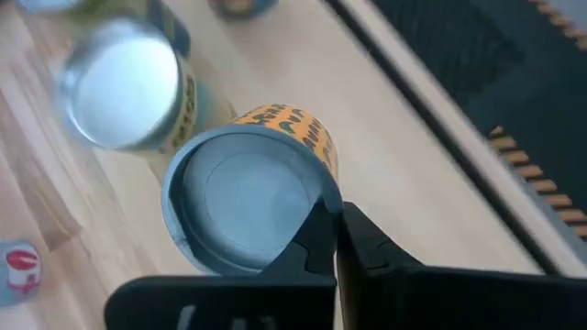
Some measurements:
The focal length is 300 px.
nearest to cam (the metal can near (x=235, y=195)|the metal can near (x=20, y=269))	The metal can near (x=235, y=195)
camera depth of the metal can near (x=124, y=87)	14.5cm
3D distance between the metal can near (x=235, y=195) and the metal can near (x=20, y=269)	29.8cm
